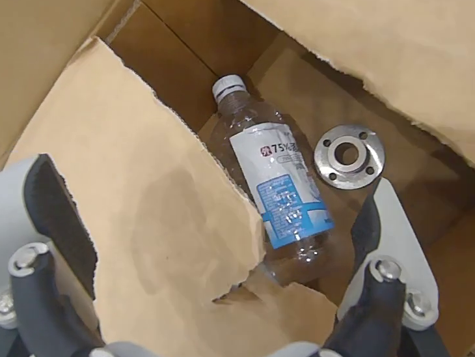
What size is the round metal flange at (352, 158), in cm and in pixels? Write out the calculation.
Real size ≈ 5.7 cm
Endpoints: (314, 158), (384, 158)
Size in the image = 384 - 314 = 70 px
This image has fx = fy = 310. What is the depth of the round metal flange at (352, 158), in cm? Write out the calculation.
Distance = focal length * real size / size in the image = 310 * 5.7 / 70 = 25.2 cm
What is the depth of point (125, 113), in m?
0.173
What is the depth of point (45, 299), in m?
0.073
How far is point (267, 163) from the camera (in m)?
0.240
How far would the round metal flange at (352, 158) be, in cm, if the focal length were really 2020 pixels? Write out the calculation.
Distance = focal length * real size / size in the image = 2020 * 5.7 / 70 = 164.5 cm
